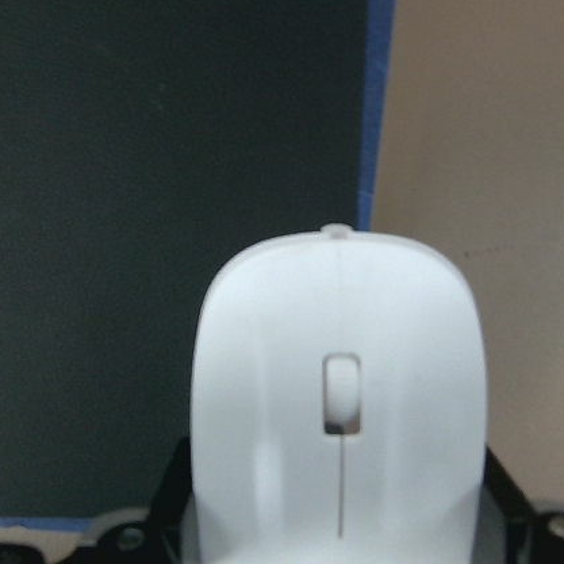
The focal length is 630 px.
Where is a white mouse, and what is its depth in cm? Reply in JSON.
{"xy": [340, 378], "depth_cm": 12.8}
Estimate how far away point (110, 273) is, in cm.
21.5
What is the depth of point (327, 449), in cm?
13.1
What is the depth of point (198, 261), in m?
0.21
